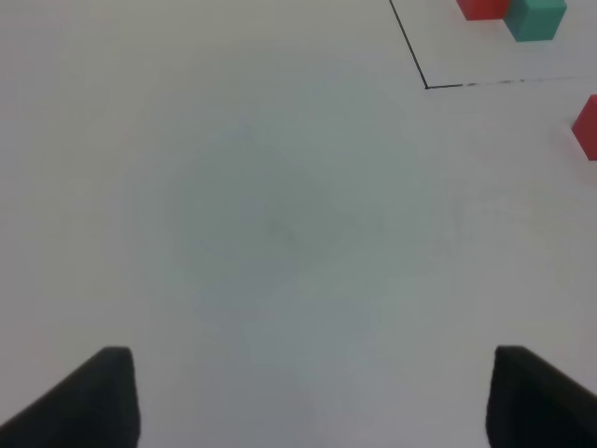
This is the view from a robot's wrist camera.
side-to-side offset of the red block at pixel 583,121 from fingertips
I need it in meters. right by 0.230
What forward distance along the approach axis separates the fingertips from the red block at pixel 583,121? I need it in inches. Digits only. 14.4
